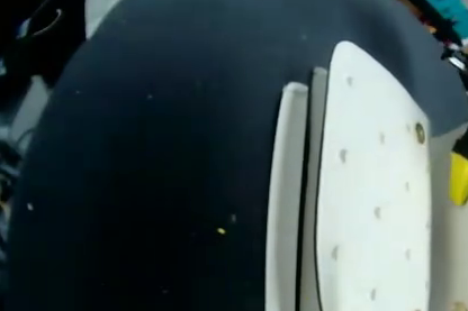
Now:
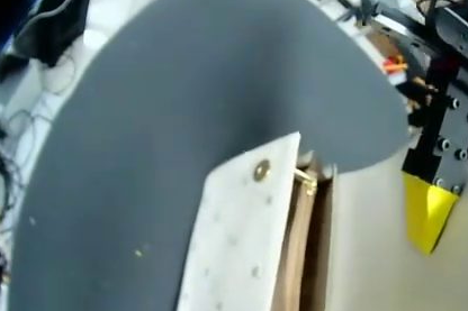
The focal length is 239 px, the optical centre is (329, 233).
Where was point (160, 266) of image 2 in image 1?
[260, 248]
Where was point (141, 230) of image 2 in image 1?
[221, 193]
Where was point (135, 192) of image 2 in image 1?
[205, 136]
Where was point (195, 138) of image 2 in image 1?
[282, 70]
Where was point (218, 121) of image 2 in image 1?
[306, 55]
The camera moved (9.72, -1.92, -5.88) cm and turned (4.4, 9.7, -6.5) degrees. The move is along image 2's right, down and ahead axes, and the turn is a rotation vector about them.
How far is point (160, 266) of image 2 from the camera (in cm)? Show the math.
In image 1: (260, 248)
Lens distortion: too large to triangulate
Estimated depth ≈ 18.6 cm
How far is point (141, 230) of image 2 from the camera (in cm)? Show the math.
In image 1: (221, 193)
Lens distortion: too large to triangulate
Estimated depth ≈ 17.3 cm
